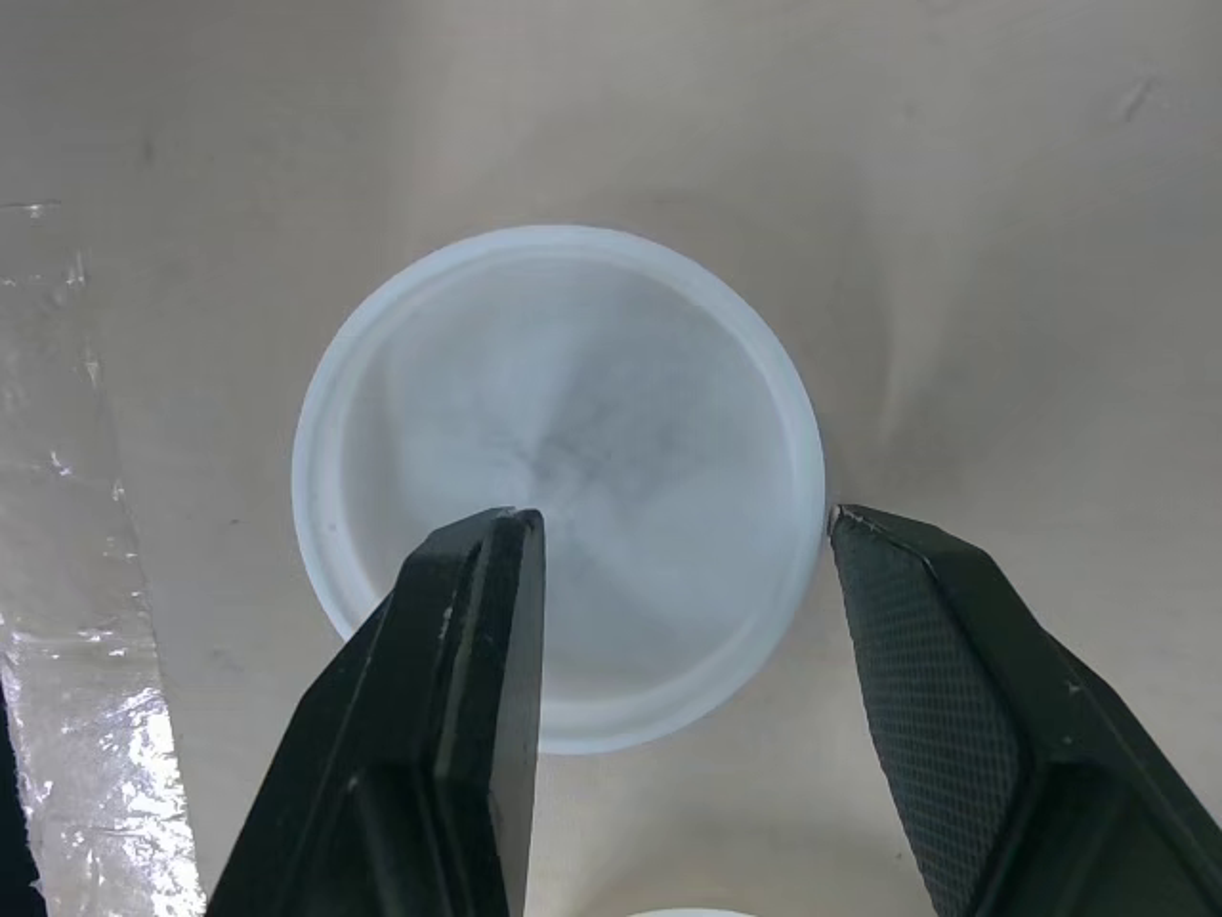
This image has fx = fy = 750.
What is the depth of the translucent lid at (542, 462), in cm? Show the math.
True span ≈ 7.3 cm
Endpoints: (333, 342), (794, 608)
Span in the image = √((794 - 333)² + (608 - 342)²) = 532 px
Depth = focal length × true span / span in the image = 750 × 7.3 / 532 = 10.3 cm
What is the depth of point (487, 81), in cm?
9.7
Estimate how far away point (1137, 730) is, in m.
0.061
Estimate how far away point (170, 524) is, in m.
0.110
